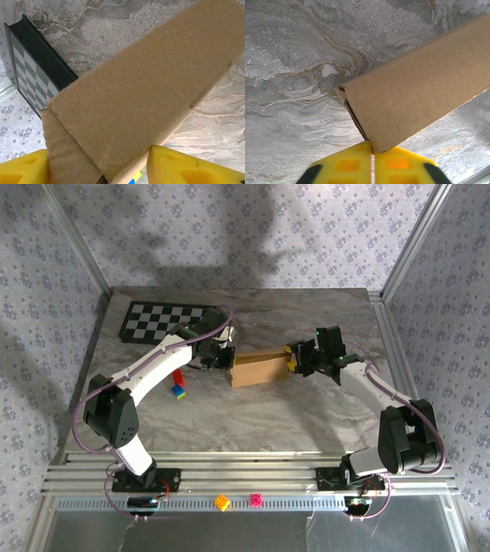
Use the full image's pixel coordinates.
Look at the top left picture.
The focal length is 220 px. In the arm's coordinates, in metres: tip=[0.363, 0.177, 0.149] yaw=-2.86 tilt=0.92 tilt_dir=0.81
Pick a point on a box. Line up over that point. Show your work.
Box: pixel (154, 92)
Going straight down, the gripper lands at: (242, 29)
Gap right in the picture: about -0.001 m
Gap up in the picture: about 0.015 m, after correcting for the viewing angle (in raw pixels, the point is below the landing spot)
Picture right, in the arm's axes = (cos(yaw), sin(yaw)) = (cos(-2.86), sin(-2.86)) = (-0.961, -0.278)
Picture up, in the arm's axes = (-sin(yaw), cos(yaw)) = (0.278, -0.961)
Move = gap right * picture right + gap up * picture up = -0.001 * (-0.961, -0.278) + 0.015 * (0.278, -0.961) = (0.005, -0.014) m
Target = tip + move = (0.363, 0.177) + (0.005, -0.014) = (0.368, 0.163) m
Length of the move = sqrt(0.005^2 + (-0.014)^2) = 0.015 m
Already lined up (within 0.02 m)? 0.015 < 0.02, so yes
